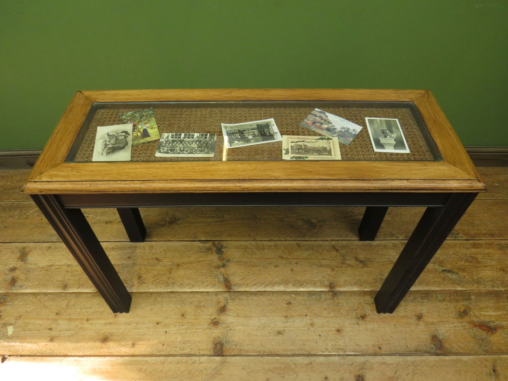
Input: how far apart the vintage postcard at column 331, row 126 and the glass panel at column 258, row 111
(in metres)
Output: My estimate is 0.189 m.
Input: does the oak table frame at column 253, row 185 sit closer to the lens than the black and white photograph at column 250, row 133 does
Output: yes
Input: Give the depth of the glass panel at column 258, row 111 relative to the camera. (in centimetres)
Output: 115.7 cm.
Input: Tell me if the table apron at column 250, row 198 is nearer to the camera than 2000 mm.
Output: yes
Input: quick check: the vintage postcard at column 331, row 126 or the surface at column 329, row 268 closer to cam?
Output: The nearer one is the vintage postcard at column 331, row 126.
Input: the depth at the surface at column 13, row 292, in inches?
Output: Around 53.1 in.
